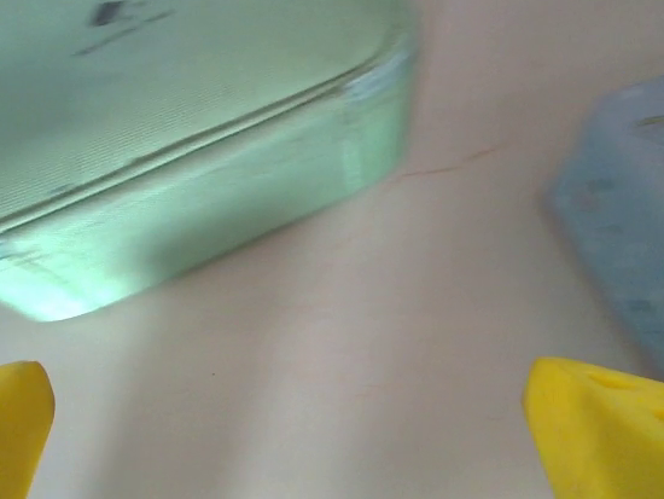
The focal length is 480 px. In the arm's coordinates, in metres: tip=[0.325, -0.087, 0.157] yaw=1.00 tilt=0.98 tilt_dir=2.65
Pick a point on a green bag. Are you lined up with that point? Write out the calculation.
Green bag: at (130, 94)
Spot straight below the gripper: (326, 441)
Error right in the image: about -0.075 m
Error up in the image: about 0.135 m
Image right, in the arm's axes = (cos(yaw), sin(yaw)) = (cos(1.00), sin(1.00)) = (0.540, 0.841)
Image up, in the arm's axes = (-sin(yaw), cos(yaw)) = (-0.841, 0.540)
Move = error right * image right + error up * image up = -0.075 * (0.540, 0.841) + 0.135 * (-0.841, 0.540) = (-0.154, 0.010) m
New position = tip + move = (0.325, -0.087) + (-0.154, 0.010) = (0.171, -0.077) m
Distance to move = sqrt((-0.154)^2 + 0.010^2) = 0.154 m
Lined up (within 0.02 m)? 0.154 >= 0.02, so no
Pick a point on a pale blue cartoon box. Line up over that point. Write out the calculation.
Pale blue cartoon box: at (606, 197)
Spot straight below the gripper: (326, 441)
Error right in the image: about 0.126 m
Error up in the image: about 0.085 m
Image right, in the arm's axes = (cos(yaw), sin(yaw)) = (cos(1.00), sin(1.00)) = (0.540, 0.841)
Image up, in the arm's axes = (-sin(yaw), cos(yaw)) = (-0.841, 0.540)
Move = error right * image right + error up * image up = 0.126 * (0.540, 0.841) + 0.085 * (-0.841, 0.540) = (-0.003, 0.152) m
New position = tip + move = (0.325, -0.087) + (-0.003, 0.152) = (0.322, 0.065) m
Distance to move = sqrt((-0.003)^2 + 0.152^2) = 0.152 m
Already lined up (within 0.02 m)? 0.152 >= 0.02, so no
